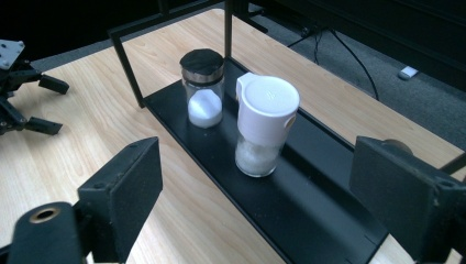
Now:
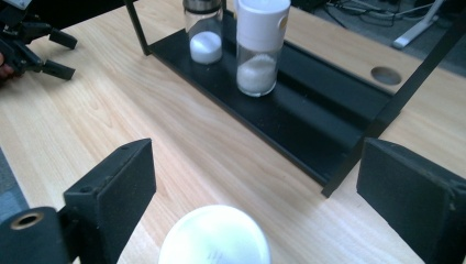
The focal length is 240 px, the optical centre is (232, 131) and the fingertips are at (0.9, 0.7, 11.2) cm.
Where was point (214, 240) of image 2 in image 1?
out of view
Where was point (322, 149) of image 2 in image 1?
[324, 253]
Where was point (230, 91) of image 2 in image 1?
[227, 166]
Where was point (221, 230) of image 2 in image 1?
out of view
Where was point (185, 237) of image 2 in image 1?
out of view
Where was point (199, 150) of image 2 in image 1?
[188, 239]
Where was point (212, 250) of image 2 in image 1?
out of view
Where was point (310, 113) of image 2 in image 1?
[312, 202]
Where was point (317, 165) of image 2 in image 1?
out of view
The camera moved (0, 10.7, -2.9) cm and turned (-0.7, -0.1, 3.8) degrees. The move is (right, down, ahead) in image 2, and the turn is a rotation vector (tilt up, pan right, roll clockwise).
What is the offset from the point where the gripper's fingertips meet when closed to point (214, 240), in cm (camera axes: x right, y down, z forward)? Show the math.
Same point in image 1: out of view, so can't triangulate
Estimated depth ≈ 13.1 cm
Right of the camera = (x - centre x) · depth / focal length = (214 - 232) · 13.1 / 240 = -1.0 cm
Down from the camera = (y - centre y) · depth / focal length = (240 - 131) · 13.1 / 240 = 5.9 cm
Offset = (right, down, depth) - fingertips = (-1.0, 5.9, 13.1) - (0.9, 0.7, 11.2) = (-1.9, 5.2, 1.9) cm
Would the fingertips close on that exact spot? no
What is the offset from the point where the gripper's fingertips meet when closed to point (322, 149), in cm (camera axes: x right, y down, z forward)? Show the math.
Same point in image 1: (324, 253)
Lens distortion: small
Without the rotation = (324, 253) rotated by (0.7, 0.1, -3.8) degrees = (332, 243)
Disparity in y = 243 - 149 = 94 px
Pixels from centre = 243 - 131 = 112 px
Depth = (focal length · move down - pixels from centre · move ahead) / disparity = (240 · 10.7 - 112 · (-2.9)) / 94 = (2568 - (-324.8)) / 94 = 2892.8 / 94 = 30.8 cm
Right of the camera = (x - centre x) · depth / focal length = (322 - 232) · 30.8 / 240 = 11.6 cm
Down from the camera = (y - centre y) · depth / focal length = (149 - 131) · 30.8 / 240 = 2.3 cm
Offset = (right, down, depth) - fingertips = (11.6, 2.3, 30.8) - (0.9, 0.7, 11.2) = (10.7, 1.6, 19.6) cm
Would the fingertips close on that exact spot? no
